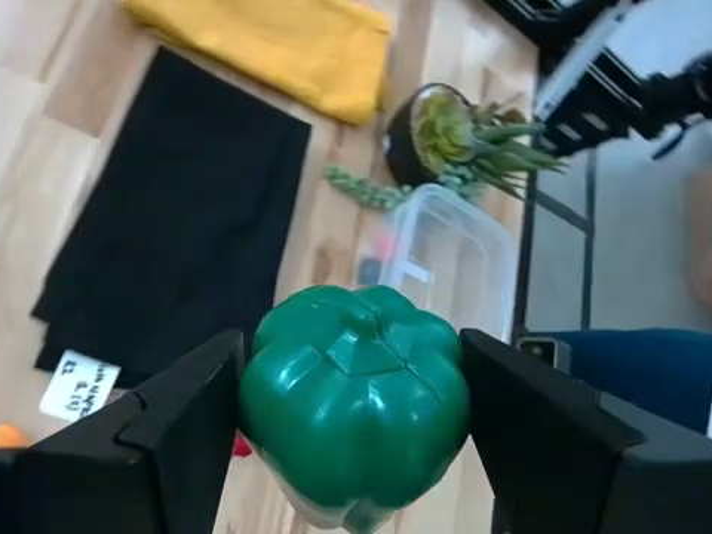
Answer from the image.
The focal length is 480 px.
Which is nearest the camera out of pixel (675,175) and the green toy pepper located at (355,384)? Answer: green toy pepper located at (355,384)
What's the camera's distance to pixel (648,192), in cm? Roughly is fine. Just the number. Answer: 306
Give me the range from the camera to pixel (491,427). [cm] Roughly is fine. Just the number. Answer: 9
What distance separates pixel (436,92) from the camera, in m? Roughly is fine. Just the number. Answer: 0.44
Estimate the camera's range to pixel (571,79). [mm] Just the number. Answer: 647
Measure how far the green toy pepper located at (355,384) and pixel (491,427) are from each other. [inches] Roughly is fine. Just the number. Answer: 1
